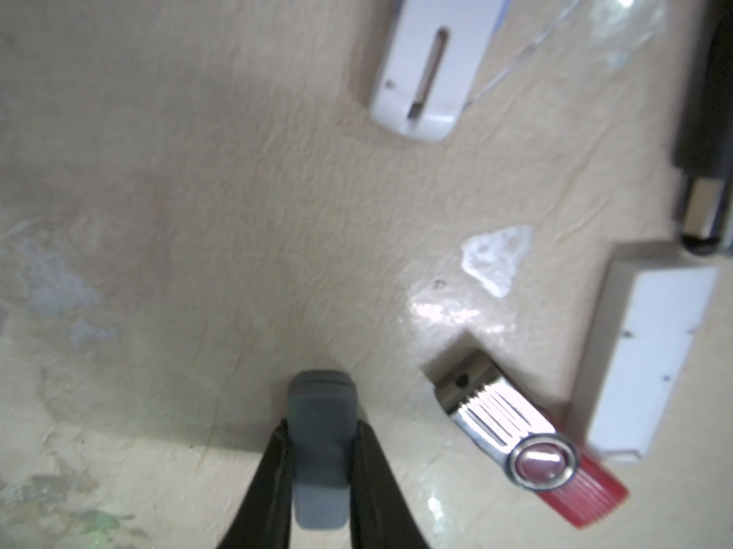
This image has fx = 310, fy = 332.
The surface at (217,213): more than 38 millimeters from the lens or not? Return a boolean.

true

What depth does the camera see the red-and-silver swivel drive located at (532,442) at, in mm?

It's roughly 84 millimeters from the lens.

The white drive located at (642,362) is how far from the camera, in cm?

I'd say 8.3 centimeters.

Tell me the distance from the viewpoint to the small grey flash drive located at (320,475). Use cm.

I'd say 8.3 centimeters.

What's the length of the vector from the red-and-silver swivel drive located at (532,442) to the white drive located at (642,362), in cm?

About 3.2 centimeters apart.

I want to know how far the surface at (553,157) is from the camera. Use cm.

Depth: 6.6 centimeters.

